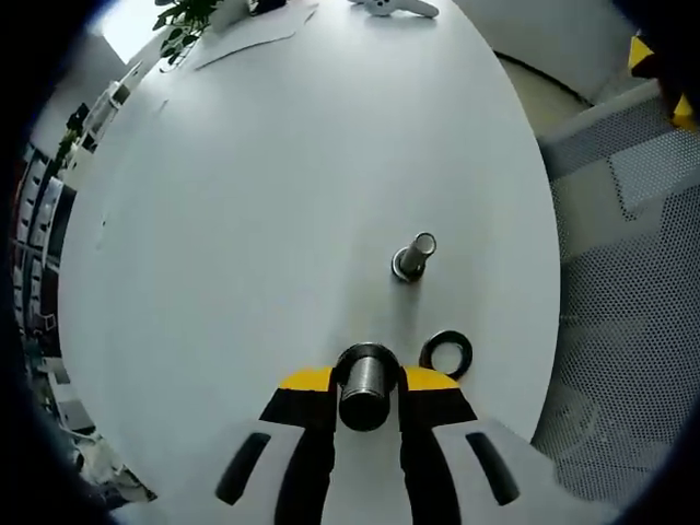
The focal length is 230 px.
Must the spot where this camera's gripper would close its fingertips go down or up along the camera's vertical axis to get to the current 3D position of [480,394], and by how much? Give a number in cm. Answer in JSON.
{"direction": "down", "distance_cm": 4.0}

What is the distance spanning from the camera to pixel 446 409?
0.065m

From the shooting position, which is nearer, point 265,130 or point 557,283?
point 557,283

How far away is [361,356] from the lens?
12.8 centimetres

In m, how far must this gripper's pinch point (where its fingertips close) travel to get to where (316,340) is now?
0.034

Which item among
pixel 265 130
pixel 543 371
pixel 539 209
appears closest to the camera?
pixel 543 371

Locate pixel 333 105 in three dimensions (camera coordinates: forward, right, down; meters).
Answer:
(0.178, -0.029, -0.149)

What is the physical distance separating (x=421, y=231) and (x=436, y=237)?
11mm

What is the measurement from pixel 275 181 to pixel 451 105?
177 mm

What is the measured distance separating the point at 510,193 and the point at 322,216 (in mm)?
149

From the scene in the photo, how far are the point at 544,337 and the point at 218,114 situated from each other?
0.398 m

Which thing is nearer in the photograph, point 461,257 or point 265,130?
point 461,257

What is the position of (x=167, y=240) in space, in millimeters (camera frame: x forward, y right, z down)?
(165, -192, -25)

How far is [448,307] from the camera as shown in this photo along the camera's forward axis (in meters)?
0.142

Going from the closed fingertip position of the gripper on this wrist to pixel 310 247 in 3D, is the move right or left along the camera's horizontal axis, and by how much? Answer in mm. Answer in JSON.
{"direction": "left", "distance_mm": 34}

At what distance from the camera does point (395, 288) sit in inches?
5.74

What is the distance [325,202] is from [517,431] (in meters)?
0.238

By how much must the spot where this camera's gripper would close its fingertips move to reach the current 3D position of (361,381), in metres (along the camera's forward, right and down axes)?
(-0.038, 0.001, -0.003)

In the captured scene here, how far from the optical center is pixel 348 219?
0.156 metres

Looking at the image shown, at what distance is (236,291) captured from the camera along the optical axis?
0.151 meters

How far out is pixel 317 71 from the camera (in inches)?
7.56

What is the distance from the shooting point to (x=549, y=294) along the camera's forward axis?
0.452 feet

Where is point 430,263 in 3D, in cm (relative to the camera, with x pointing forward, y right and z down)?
(14.7, 4.3, -0.2)

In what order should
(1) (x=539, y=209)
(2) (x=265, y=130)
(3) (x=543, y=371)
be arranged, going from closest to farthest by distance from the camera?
(3) (x=543, y=371) < (1) (x=539, y=209) < (2) (x=265, y=130)

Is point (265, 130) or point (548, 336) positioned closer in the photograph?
point (548, 336)

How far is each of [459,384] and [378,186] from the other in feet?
0.490

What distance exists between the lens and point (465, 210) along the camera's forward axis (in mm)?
153
